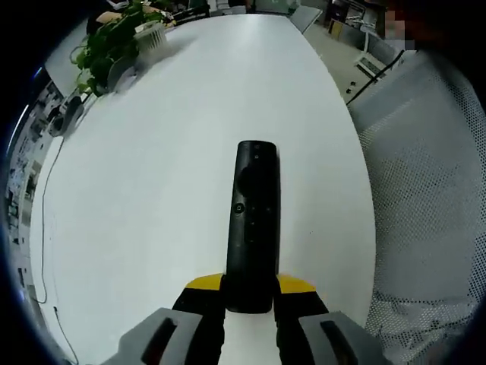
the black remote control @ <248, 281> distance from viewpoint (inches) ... 4.0
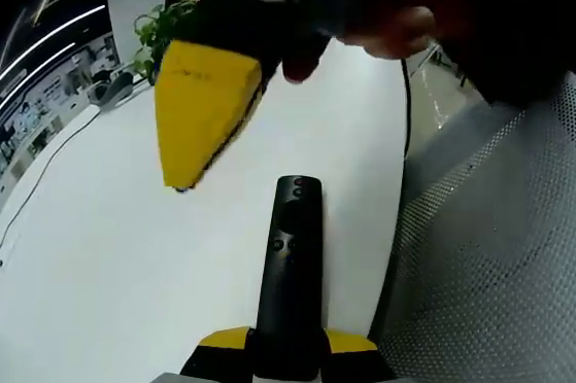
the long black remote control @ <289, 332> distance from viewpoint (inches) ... 4.1
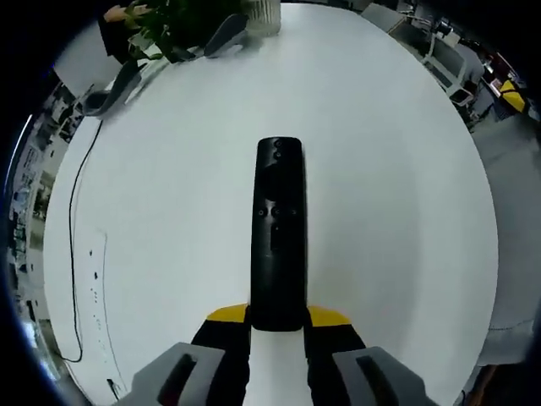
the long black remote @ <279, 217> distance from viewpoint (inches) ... 4.6
